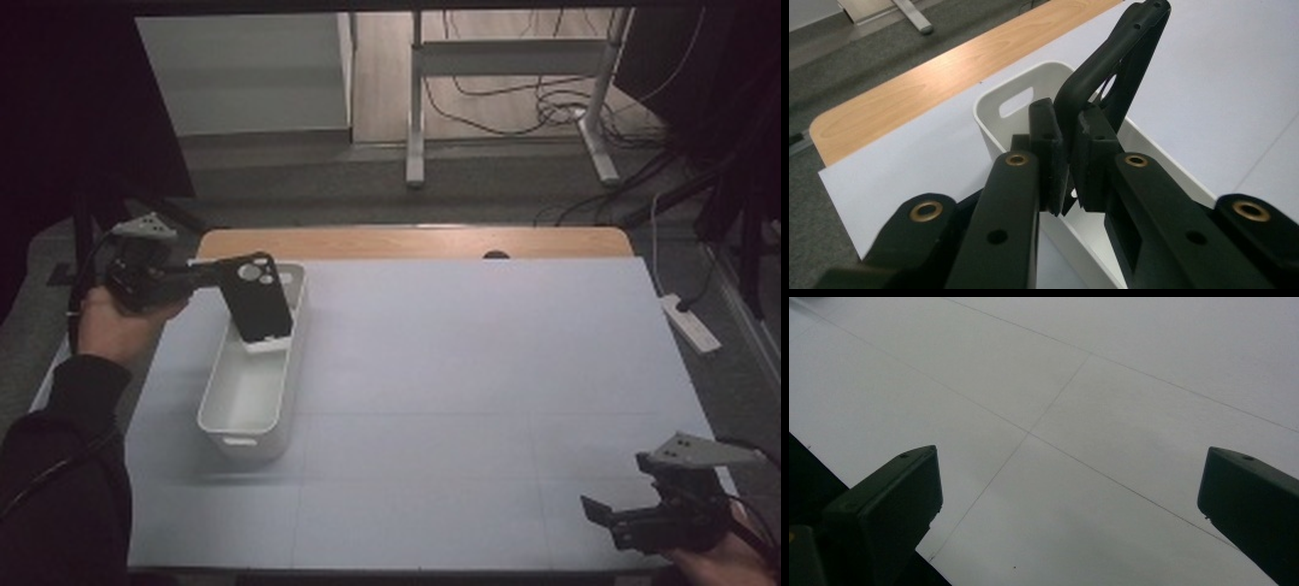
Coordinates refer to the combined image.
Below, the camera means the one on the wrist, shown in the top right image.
What's the camera depth reading for the point at x=877, y=67 (millimeters)? Number only.
1249
What's the camera depth reading for the point at x=980, y=49 (millimeters)? Number only.
405
What's the camera depth reading for the point at x=980, y=72 (millimeters)? Number only.
380
